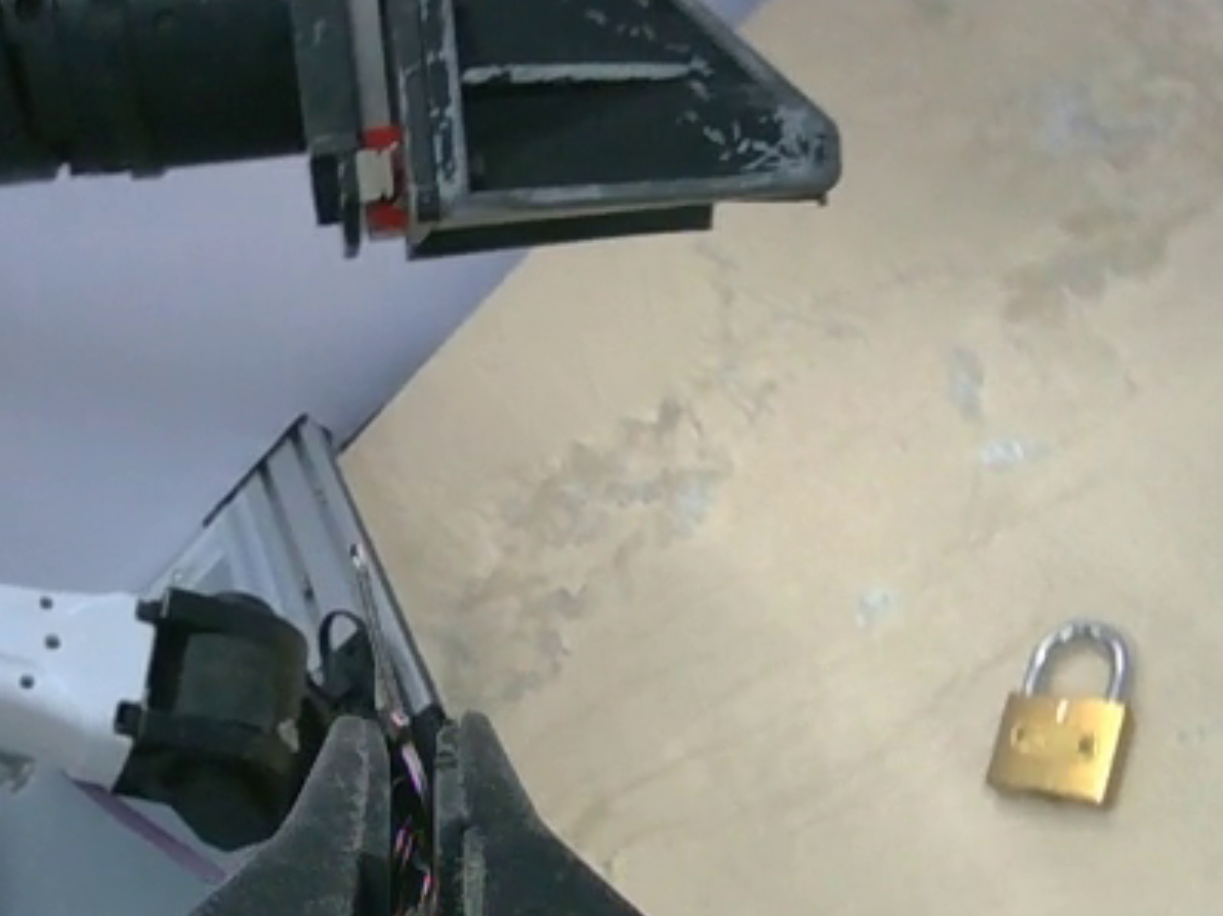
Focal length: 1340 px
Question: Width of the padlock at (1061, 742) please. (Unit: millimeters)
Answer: around 34 mm

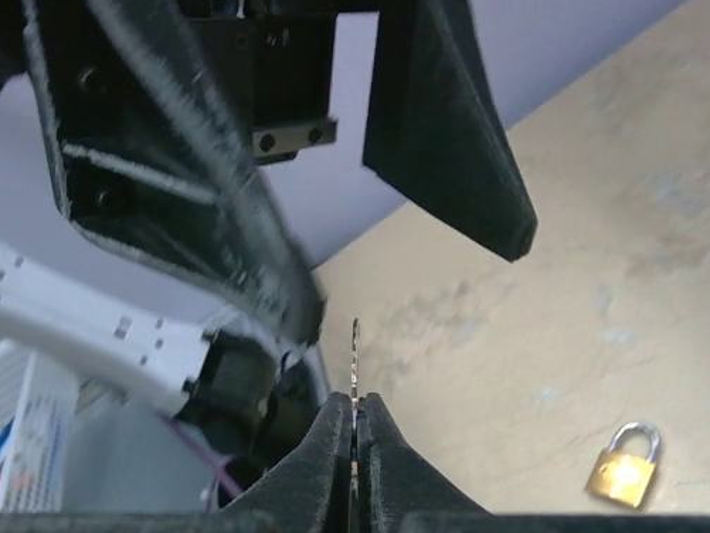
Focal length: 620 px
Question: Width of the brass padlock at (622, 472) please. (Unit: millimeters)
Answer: around 34 mm

